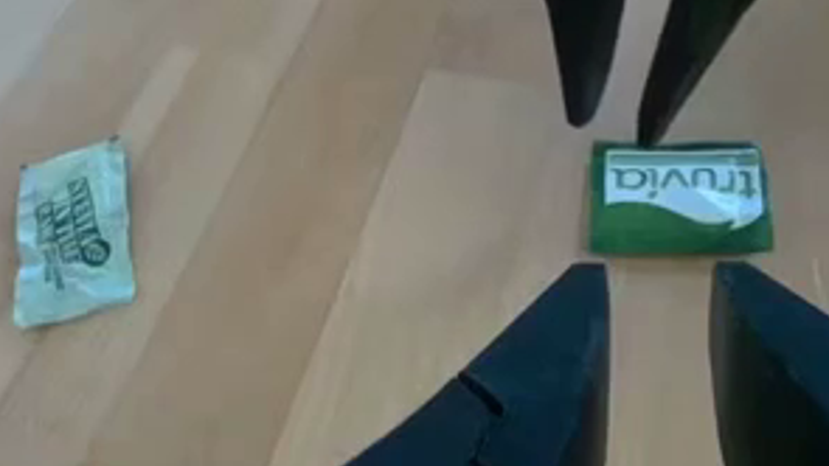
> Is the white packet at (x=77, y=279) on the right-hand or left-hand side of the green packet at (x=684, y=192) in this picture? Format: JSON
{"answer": "left"}
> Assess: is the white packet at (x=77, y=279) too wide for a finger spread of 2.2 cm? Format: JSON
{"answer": true}
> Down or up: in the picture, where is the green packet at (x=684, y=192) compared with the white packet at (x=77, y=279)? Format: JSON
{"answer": "up"}
